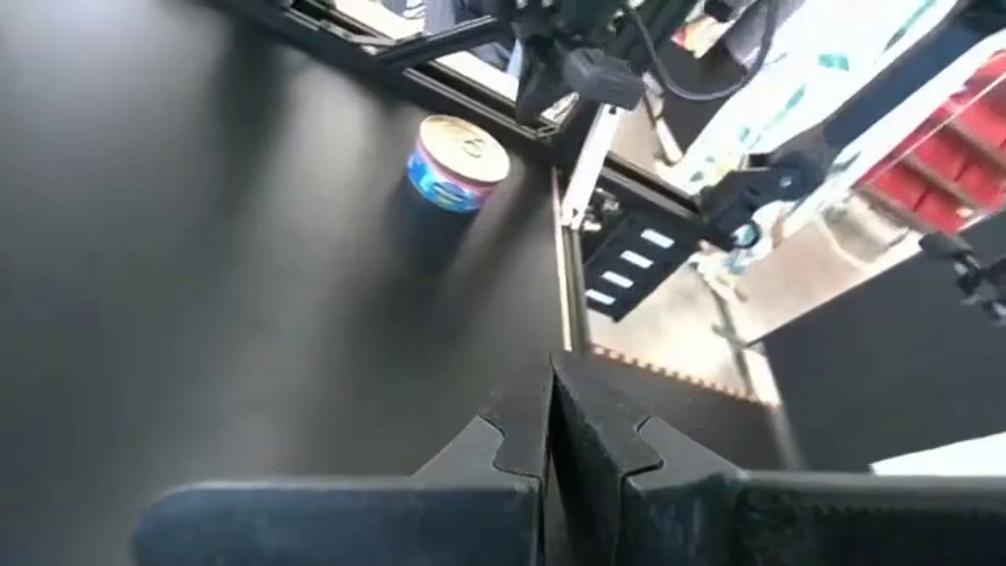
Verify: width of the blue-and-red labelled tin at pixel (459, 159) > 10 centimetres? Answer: No
